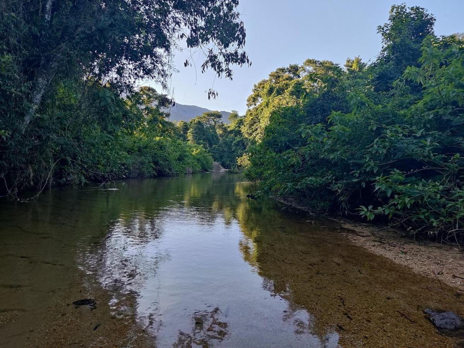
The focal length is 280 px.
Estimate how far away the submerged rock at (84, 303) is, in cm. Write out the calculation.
Edge pixels: (72, 302), (96, 305)
Actual span ≈ 28.5 cm
Apparent span = sqrt((96 - 72)^2 + (305 - 302)^2) = 24 px
Distance = focal length * actual span / apparent span = 280 * 28.5 / 24 = 332.5 cm
